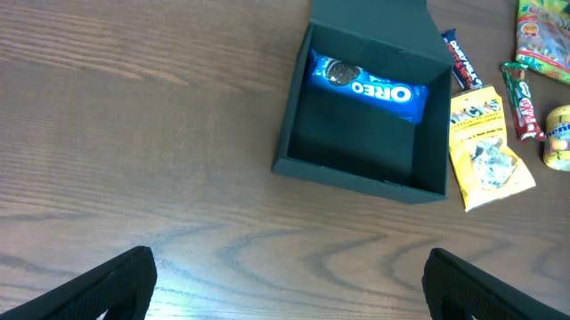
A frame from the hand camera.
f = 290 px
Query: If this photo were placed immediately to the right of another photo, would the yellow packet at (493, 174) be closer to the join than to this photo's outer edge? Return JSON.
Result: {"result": "no"}
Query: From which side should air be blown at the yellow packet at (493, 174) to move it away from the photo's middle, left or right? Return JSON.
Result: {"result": "left"}
